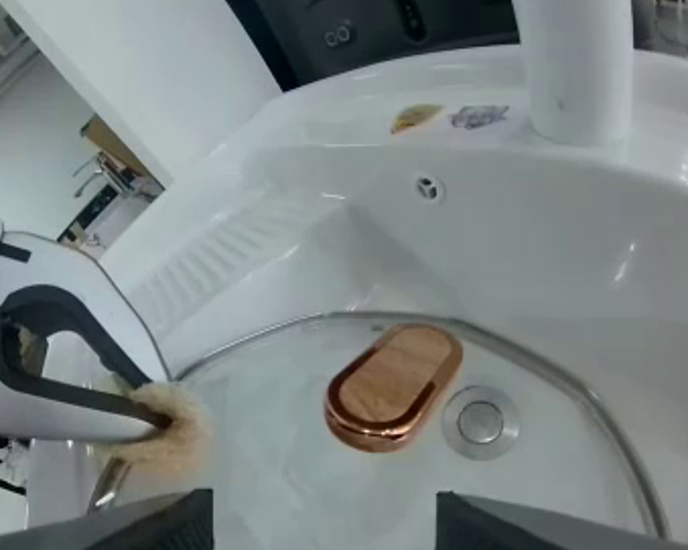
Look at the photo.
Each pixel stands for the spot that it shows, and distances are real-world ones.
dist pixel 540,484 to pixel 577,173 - 203 mm
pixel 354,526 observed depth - 181 mm
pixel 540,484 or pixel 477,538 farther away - pixel 540,484
